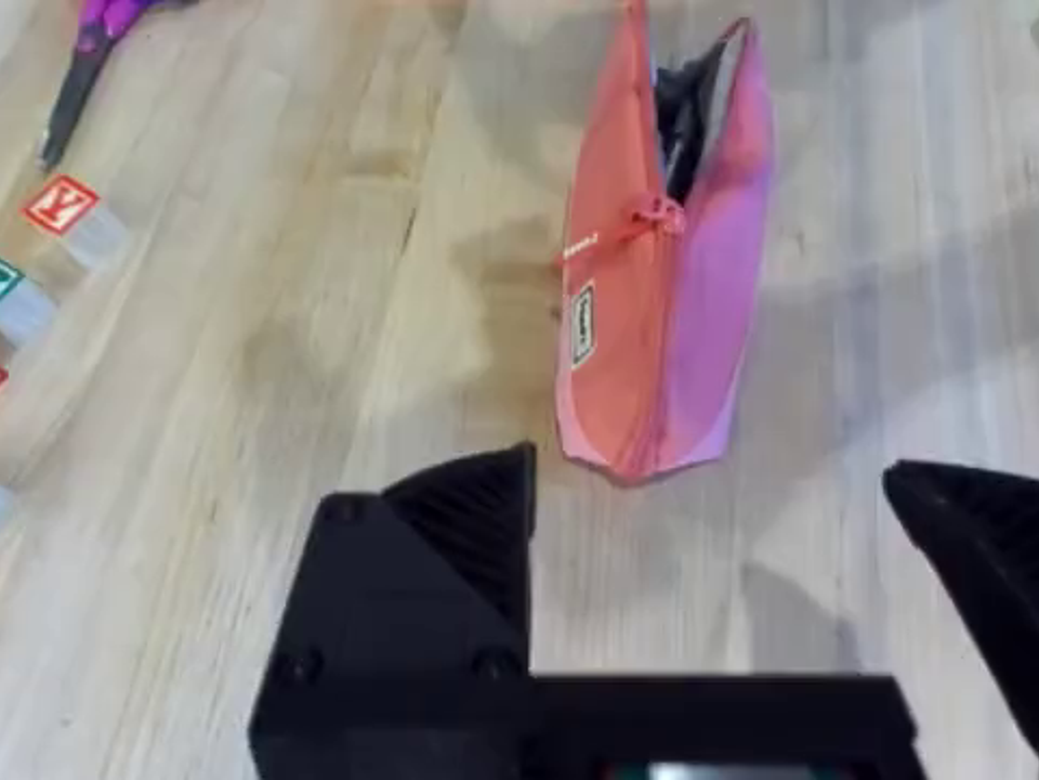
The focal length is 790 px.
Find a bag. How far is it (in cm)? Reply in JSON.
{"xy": [639, 315], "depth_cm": 30.6}
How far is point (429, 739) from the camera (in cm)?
10.9
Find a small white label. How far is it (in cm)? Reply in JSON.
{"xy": [581, 306], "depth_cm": 34.6}
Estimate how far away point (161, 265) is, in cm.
42.1
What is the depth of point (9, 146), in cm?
45.7
